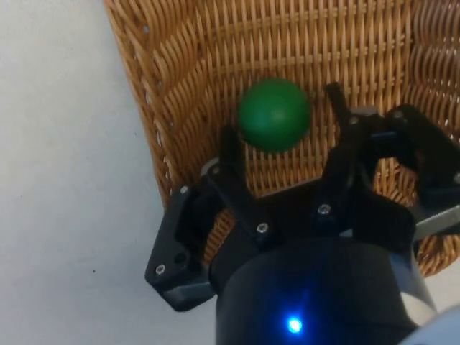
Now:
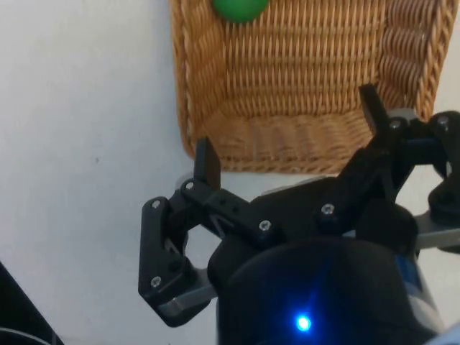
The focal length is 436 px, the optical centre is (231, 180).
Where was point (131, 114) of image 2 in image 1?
[124, 224]
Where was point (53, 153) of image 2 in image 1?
[45, 268]
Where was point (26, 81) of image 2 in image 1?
[5, 204]
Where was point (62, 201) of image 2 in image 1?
[63, 312]
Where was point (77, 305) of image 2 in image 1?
out of view
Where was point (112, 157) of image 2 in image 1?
[109, 266]
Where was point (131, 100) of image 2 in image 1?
[123, 212]
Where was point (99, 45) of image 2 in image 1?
[79, 163]
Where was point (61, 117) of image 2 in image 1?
[48, 234]
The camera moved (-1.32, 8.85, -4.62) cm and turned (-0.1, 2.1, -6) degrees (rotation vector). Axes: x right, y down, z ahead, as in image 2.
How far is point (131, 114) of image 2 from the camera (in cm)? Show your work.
Same point in image 1: (124, 224)
Lens distortion: small
Corrected for the turn = (124, 224) rotated by (0.1, -2.1, 6) degrees = (103, 211)
Disparity in y = 211 - 114 = 97 px
Pixels from centre = 211 - 180 = 31 px
Depth = (focal length * move down - pixels from centre * move ahead) / disparity = (436 * 8.85 - 31 * (-4.62)) / 97 = (3858.6 - (-143.22)) / 97 = 4001.82 / 97 = 41.3 cm
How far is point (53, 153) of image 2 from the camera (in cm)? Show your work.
Same point in image 1: (45, 268)
Lens distortion: small
Corrected for the turn = (45, 268) rotated by (0.1, -2.1, 6) degrees = (18, 248)
Disparity in y = 248 - 153 = 95 px
Pixels from centre = 248 - 180 = 68 px
Depth = (focal length * move down - pixels from centre * move ahead) / disparity = (436 * 8.85 - 68 * (-4.62)) / 95 = (3858.6 - (-314.16)) / 95 = 4172.76 / 95 = 43.9 cm
